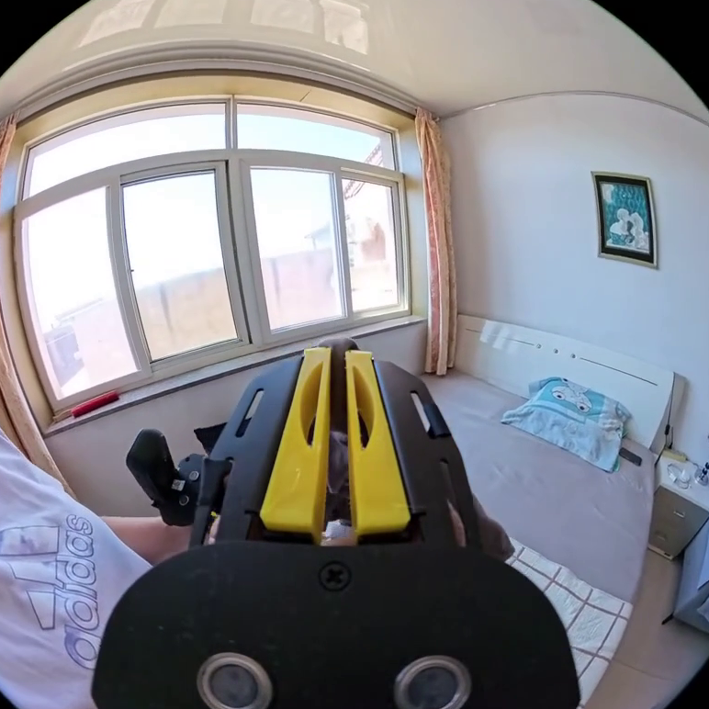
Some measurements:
Is it the spot at pixel [446, 241] or the spot at pixel [550, 257] that's farther from the camera? the spot at pixel [446, 241]
I'm wondering how far the spot at pixel [565, 392] is from the spot at pixel [204, 282]. Roughly is fine. ~9 feet
Check whether the distance from the camera to the spot at pixel [442, 260] exceeds 10 feet. no
Which is closer: the spot at pixel [565, 392], the spot at pixel [495, 197]? the spot at pixel [565, 392]
What's the depth of the spot at pixel [537, 478] in this frame? Roughly is fine. ~4 feet
